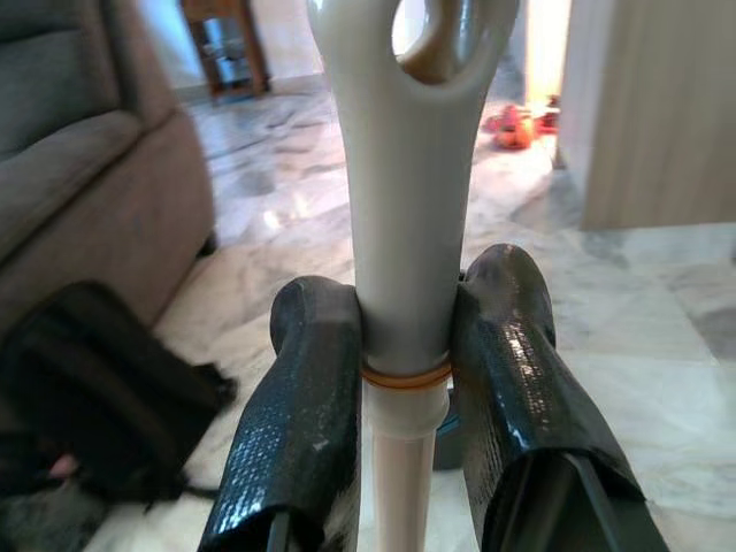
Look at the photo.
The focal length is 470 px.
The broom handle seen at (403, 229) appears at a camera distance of 7.8 centimetres.
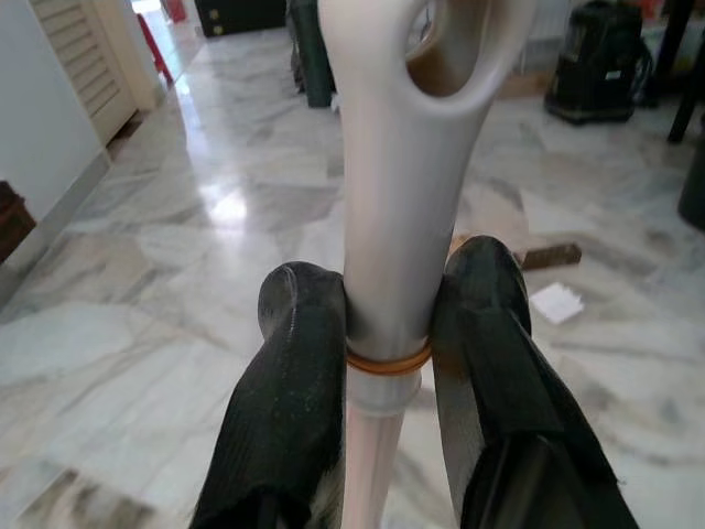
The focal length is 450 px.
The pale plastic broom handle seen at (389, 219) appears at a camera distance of 7.5 centimetres.
